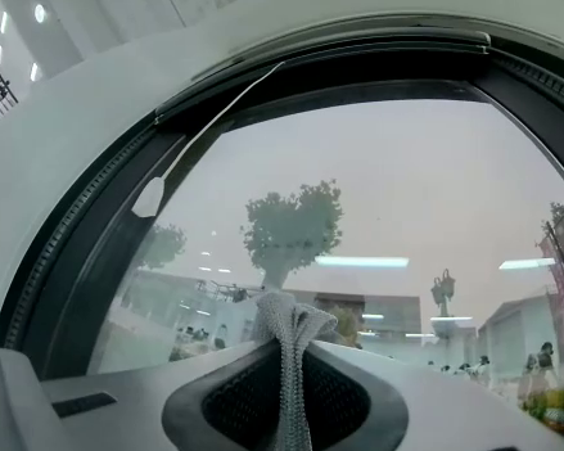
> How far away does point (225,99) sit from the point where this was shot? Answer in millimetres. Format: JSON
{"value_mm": 421}
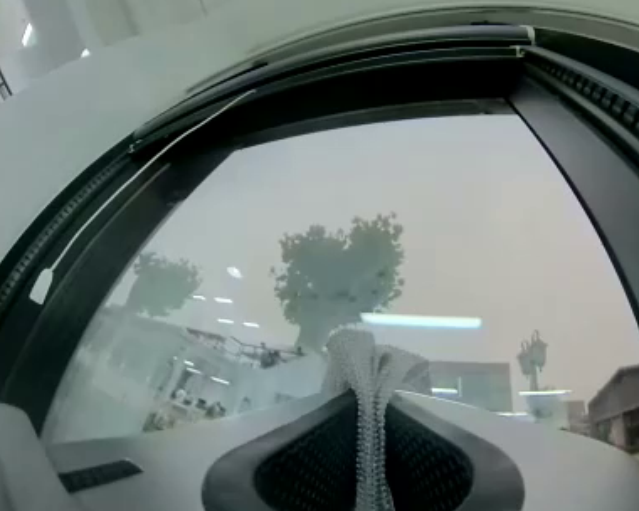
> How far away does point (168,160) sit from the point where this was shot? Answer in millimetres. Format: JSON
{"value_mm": 633}
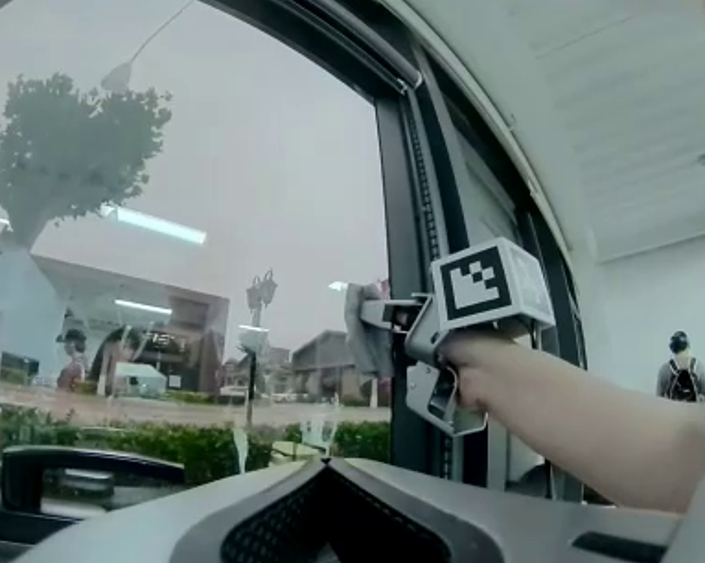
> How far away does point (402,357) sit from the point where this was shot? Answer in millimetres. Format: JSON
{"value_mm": 295}
